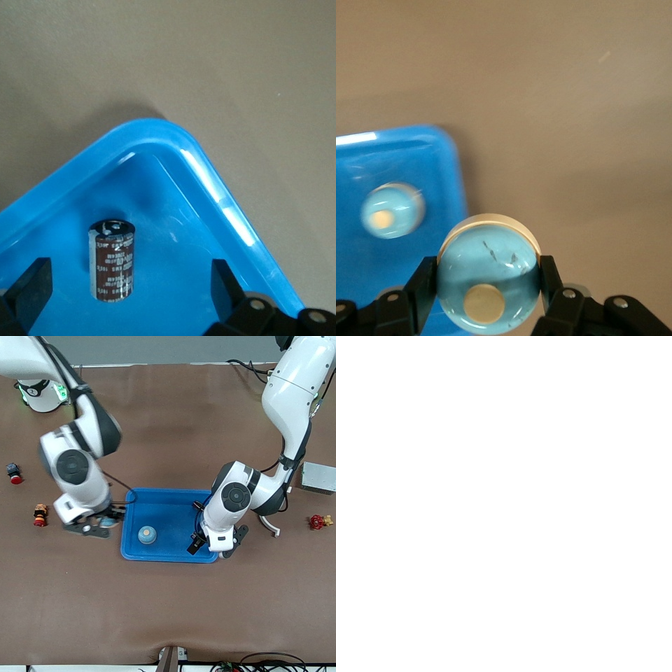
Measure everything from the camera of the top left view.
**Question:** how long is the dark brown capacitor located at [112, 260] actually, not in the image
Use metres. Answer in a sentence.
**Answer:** The longest measurement of the dark brown capacitor located at [112, 260] is around 0.052 m.

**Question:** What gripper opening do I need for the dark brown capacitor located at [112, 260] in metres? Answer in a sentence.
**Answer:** The physical width of the dark brown capacitor located at [112, 260] comes out to 0.028 m.

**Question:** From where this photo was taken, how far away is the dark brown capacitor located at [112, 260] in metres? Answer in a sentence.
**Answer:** In this image, the depth of the dark brown capacitor located at [112, 260] is roughly 0.167 m.

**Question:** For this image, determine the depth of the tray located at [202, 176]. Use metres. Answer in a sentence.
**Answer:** Looking through the camera, the tray located at [202, 176] is about 0.162 m away.

